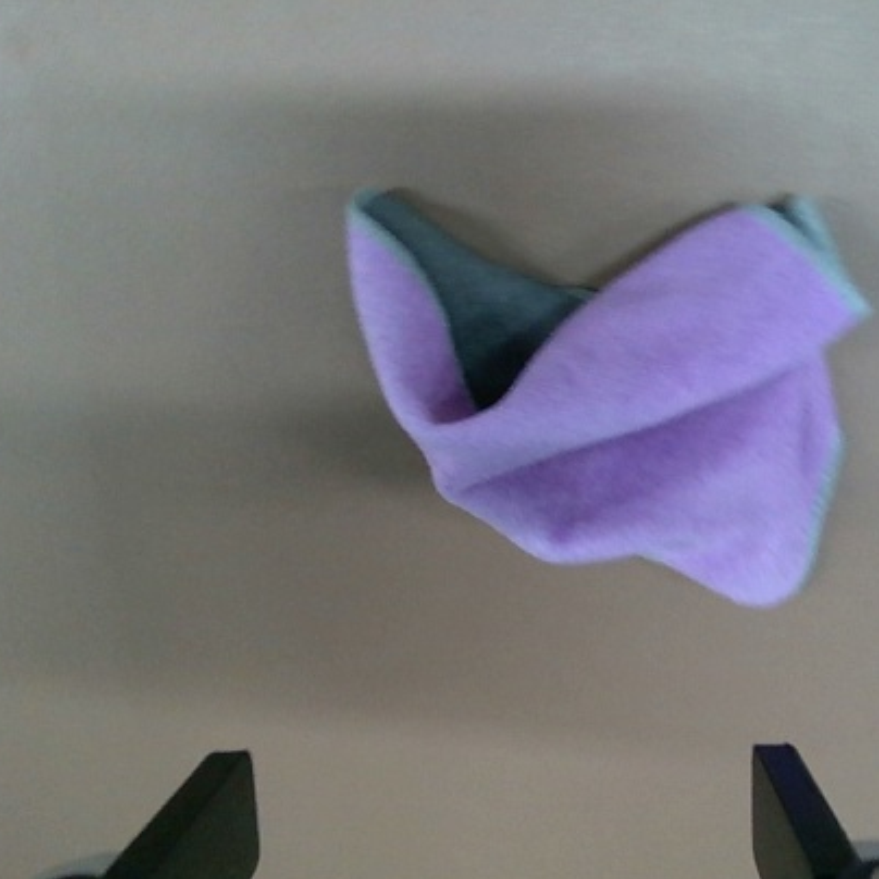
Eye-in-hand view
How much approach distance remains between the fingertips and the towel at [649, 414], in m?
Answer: 0.094 m
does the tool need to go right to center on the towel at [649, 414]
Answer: yes
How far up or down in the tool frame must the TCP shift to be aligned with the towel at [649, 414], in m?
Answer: 0.060 m up
